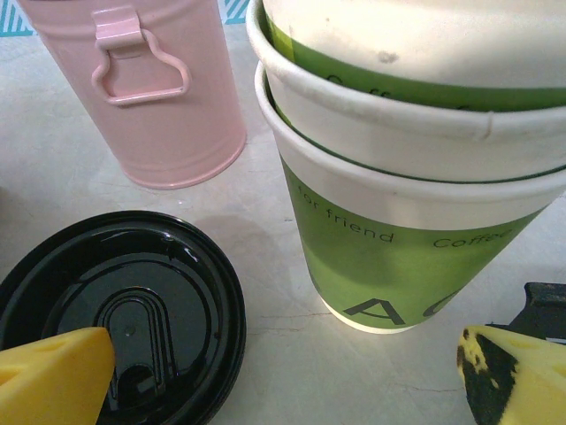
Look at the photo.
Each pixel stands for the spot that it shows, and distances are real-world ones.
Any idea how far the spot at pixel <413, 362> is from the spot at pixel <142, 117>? Approx. 0.175 meters.
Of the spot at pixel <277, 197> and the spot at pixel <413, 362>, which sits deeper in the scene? The spot at pixel <277, 197>.
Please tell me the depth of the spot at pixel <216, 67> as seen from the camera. Approx. 0.190 meters.
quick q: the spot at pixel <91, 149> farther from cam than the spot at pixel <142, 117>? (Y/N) Y.
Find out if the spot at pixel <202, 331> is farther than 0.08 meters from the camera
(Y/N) Y.
